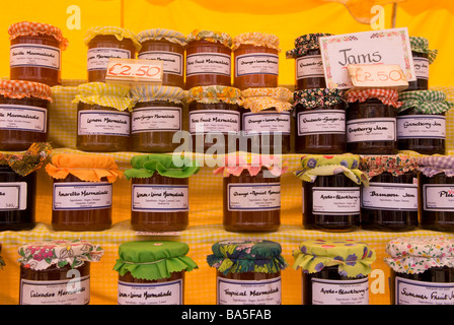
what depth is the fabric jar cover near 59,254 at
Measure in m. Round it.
0.68
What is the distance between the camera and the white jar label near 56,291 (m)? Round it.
0.68
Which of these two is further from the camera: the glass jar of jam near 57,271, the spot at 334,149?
spot at 334,149
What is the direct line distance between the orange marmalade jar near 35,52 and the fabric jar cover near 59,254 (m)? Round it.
0.31
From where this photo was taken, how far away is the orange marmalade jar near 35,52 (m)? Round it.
0.84
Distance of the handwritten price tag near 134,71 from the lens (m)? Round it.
0.81
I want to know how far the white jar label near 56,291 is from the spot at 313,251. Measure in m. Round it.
0.30
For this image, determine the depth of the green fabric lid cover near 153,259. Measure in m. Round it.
0.68
